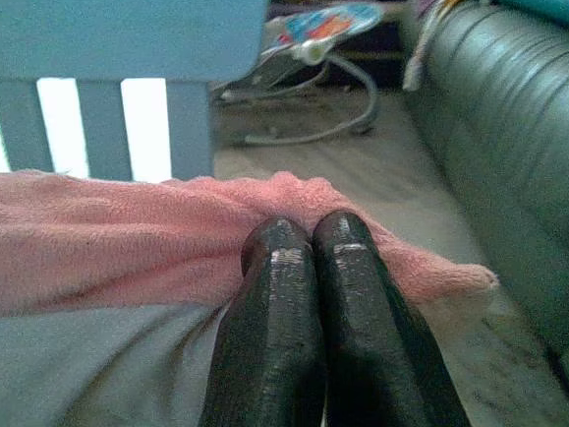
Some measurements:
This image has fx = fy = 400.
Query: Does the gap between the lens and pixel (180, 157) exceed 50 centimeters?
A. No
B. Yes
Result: A
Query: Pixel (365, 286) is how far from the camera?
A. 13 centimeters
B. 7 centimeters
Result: B
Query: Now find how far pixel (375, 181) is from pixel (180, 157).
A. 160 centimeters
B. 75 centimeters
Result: B
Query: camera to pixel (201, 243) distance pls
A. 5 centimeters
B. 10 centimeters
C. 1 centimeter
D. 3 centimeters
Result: B
